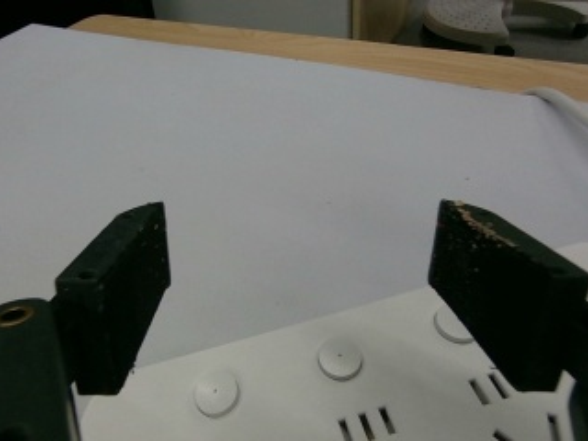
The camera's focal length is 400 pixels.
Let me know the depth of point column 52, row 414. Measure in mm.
45mm
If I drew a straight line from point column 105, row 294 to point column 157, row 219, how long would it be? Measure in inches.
1.1in
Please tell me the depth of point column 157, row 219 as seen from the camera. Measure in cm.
9.2cm
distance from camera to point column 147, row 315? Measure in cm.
8.4cm
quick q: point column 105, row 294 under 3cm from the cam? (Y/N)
N
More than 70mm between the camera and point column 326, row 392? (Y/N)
Y
